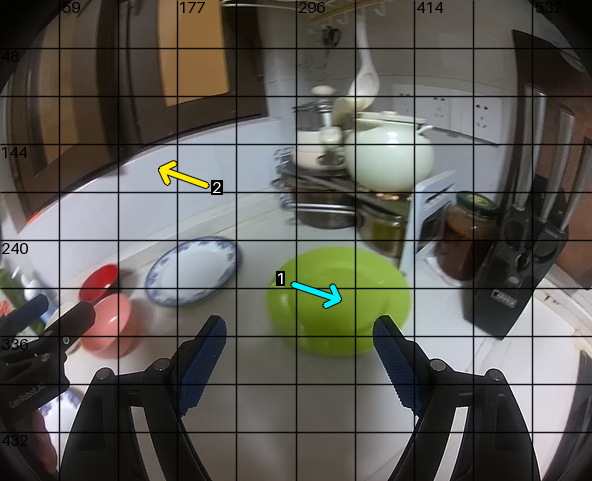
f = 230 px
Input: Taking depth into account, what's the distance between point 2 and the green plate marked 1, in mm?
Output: 445 mm
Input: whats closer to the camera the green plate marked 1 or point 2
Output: the green plate marked 1
